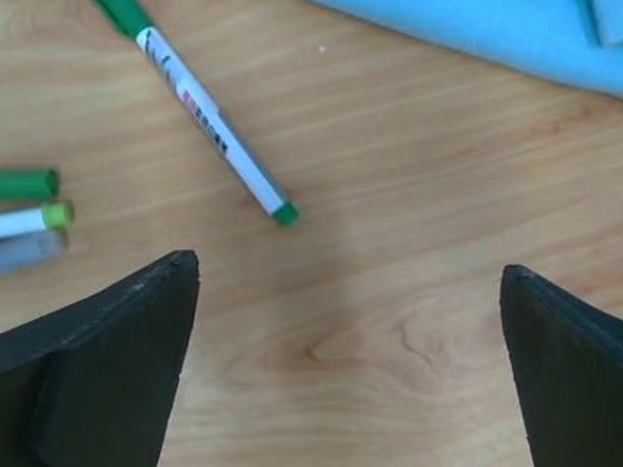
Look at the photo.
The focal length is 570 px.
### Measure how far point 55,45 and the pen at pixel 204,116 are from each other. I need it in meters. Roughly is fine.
I'd say 0.07 m.

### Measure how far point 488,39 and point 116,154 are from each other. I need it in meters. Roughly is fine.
I'd say 0.16 m.

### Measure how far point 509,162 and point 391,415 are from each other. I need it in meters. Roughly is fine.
I'd say 0.12 m.

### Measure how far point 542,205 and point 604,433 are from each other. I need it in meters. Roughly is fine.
I'd say 0.18 m.

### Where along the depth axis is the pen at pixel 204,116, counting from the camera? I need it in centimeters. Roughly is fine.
Approximately 23 cm.

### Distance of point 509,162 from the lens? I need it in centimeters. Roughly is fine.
It's 25 cm away.

